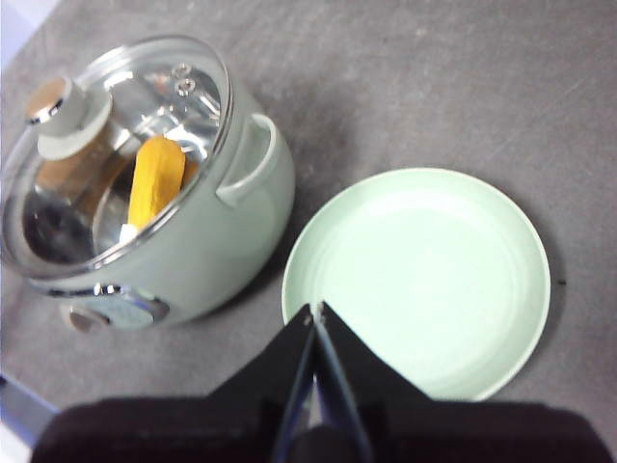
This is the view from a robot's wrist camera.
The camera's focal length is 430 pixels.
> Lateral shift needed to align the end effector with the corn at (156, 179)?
14 centimeters left
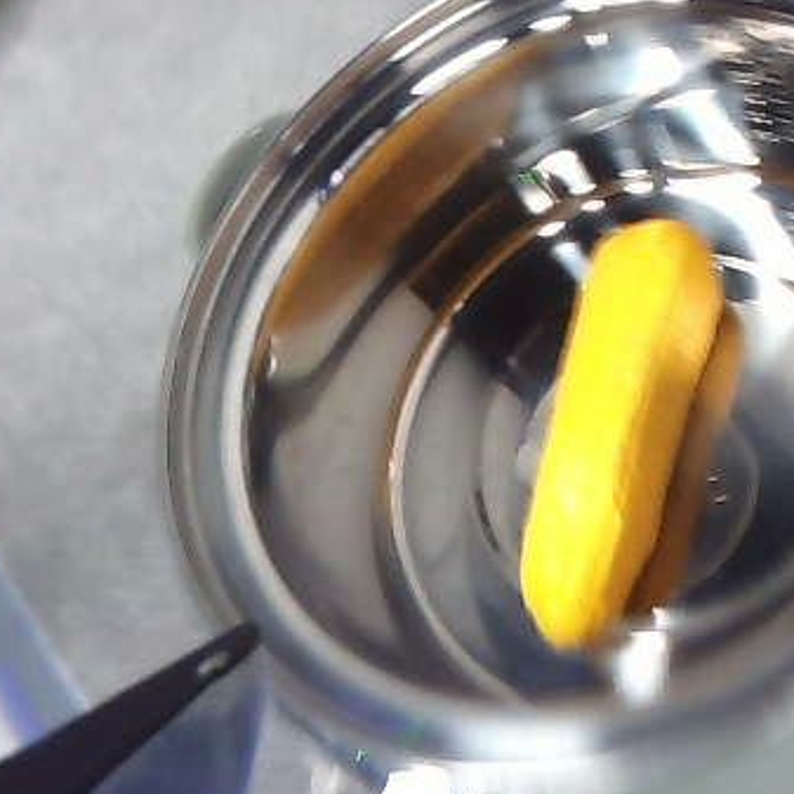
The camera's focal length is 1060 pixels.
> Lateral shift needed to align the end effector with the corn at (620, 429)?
2 centimeters right
